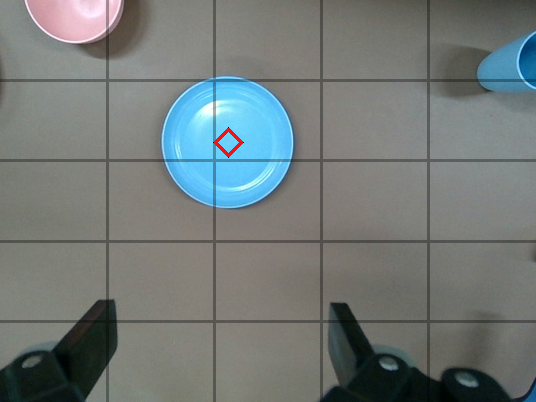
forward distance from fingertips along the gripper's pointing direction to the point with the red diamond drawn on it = 40.8 centimeters
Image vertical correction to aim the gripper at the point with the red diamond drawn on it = up
